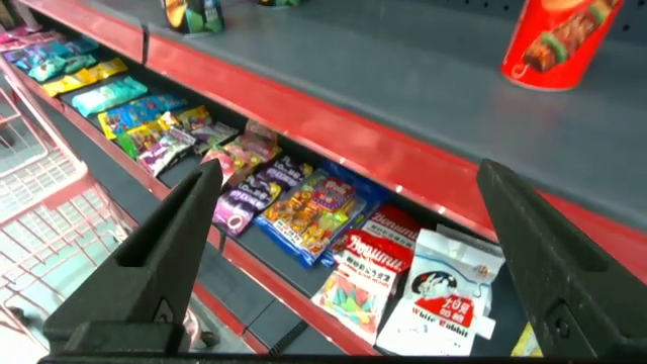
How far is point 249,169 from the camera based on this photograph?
0.813 m

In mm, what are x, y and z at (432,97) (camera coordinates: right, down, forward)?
(91, -71, 273)

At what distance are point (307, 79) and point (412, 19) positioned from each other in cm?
22.5

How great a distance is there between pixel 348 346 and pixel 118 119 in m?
0.865

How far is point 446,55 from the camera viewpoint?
340 millimetres

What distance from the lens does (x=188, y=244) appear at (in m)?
0.096

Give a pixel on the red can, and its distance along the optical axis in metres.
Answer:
(556, 40), 0.255 metres

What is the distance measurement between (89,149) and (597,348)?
1.801 meters

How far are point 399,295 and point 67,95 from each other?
123.3 cm

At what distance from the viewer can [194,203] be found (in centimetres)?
10.1

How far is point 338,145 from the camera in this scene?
0.261 meters

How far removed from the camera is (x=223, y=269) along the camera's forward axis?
1.071 m

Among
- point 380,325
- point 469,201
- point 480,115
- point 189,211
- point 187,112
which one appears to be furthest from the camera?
point 187,112

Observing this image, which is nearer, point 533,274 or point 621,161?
point 533,274

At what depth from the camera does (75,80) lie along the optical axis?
1166mm

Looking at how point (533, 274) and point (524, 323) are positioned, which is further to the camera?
point (524, 323)

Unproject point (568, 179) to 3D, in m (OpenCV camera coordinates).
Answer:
(0.150, -0.002, 0.200)

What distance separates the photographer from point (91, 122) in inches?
38.47
